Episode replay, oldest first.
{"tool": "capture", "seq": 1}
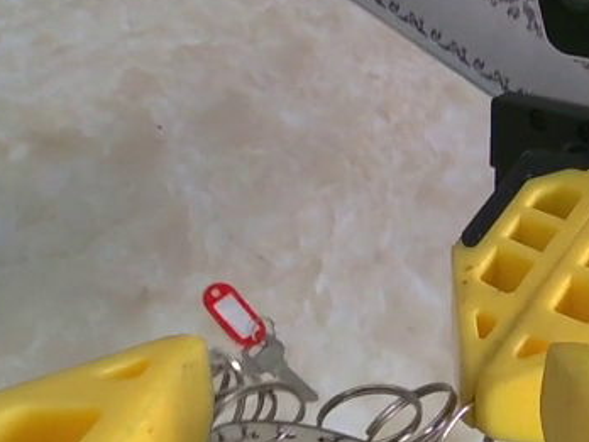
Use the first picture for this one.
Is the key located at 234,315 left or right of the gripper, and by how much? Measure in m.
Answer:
Left 0.090 m
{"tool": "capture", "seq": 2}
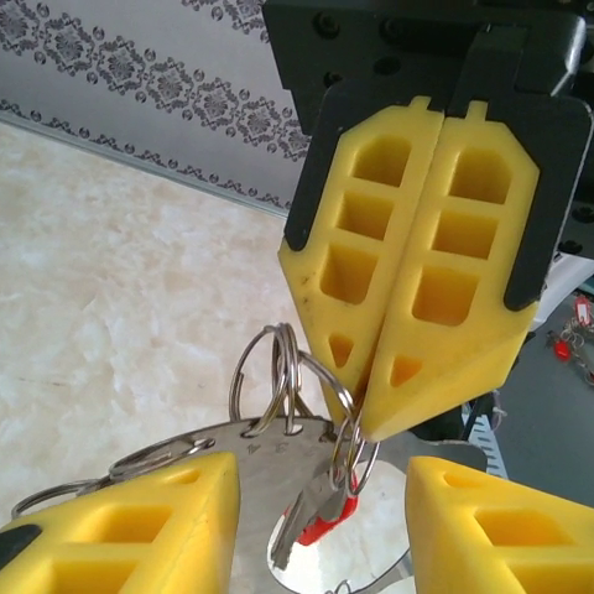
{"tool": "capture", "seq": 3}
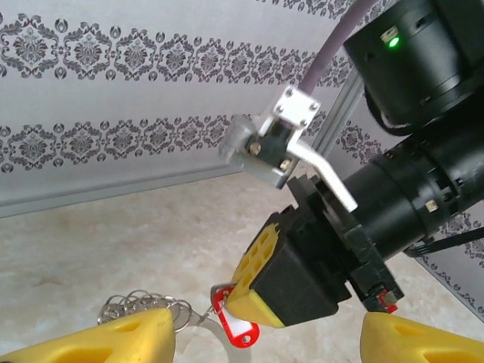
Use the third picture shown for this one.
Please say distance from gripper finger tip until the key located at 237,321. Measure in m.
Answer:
0.156 m
